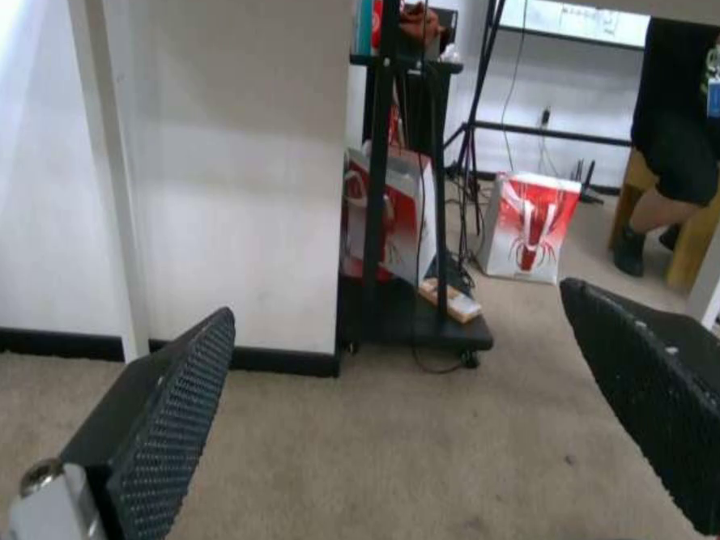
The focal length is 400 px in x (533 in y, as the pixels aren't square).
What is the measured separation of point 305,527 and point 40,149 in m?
0.759

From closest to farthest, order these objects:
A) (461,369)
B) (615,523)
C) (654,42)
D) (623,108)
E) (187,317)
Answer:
(615,523)
(187,317)
(461,369)
(654,42)
(623,108)

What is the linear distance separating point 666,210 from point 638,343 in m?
1.858

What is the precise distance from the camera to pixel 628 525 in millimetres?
708

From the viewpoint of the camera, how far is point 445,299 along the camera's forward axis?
1058mm

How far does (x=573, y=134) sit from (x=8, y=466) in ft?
9.696

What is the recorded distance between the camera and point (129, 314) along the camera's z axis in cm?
80.0

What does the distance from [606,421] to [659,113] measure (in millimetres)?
1209

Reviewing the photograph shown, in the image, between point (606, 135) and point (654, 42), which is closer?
point (654, 42)

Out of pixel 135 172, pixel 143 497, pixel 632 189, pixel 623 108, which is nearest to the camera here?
pixel 143 497

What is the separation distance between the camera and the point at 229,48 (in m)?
0.740

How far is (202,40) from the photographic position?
733mm

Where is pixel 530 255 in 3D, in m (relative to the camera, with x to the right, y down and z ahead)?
(0.650, -0.039, 1.486)

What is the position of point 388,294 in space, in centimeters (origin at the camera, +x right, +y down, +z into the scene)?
(8.5, 5.5, 114.2)

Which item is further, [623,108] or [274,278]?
[623,108]

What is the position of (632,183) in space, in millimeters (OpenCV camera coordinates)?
(1291, -307, 1833)

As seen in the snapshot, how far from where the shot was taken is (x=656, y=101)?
1.654 metres

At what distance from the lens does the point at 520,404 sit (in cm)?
95.5

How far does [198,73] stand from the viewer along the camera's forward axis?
0.750 metres

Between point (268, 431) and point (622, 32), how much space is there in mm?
2723

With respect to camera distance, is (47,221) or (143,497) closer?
(143,497)

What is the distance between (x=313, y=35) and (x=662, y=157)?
4.888ft

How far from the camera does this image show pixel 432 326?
1.043 metres
